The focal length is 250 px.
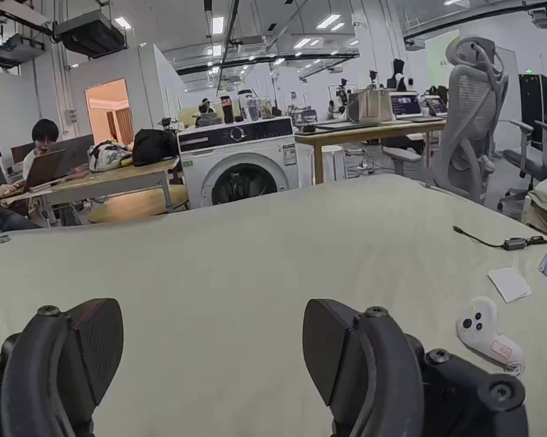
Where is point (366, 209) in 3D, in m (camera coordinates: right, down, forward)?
(0.284, -0.022, 0.752)

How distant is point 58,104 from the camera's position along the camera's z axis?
379.3cm

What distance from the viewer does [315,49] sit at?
692.7 centimetres

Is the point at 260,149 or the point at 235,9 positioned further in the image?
the point at 235,9

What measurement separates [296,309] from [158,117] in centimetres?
608.1

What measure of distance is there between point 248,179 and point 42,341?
1.334m

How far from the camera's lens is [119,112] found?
515.2 cm

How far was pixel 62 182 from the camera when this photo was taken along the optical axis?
3.008ft

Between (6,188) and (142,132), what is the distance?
868 millimetres

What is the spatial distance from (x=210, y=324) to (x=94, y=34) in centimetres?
568.9

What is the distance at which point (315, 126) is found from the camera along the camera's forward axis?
1384 mm

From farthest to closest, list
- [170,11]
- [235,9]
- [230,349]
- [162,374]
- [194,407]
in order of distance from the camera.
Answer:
1. [170,11]
2. [235,9]
3. [230,349]
4. [162,374]
5. [194,407]

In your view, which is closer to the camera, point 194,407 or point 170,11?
point 194,407

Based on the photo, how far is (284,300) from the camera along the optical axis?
0.429 meters

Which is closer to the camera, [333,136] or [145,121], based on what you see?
[333,136]

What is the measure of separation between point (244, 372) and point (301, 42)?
28.714ft

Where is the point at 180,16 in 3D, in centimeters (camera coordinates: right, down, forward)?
(-239.6, -591.9, 543.4)

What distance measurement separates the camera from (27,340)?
0.050 metres

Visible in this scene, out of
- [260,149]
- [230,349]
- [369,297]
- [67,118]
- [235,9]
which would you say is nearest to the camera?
[230,349]

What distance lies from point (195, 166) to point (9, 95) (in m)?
5.573

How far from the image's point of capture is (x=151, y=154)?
1.042 meters

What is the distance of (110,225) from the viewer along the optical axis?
82.1 centimetres

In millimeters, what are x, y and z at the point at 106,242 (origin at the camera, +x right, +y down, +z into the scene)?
(-521, 91, 680)
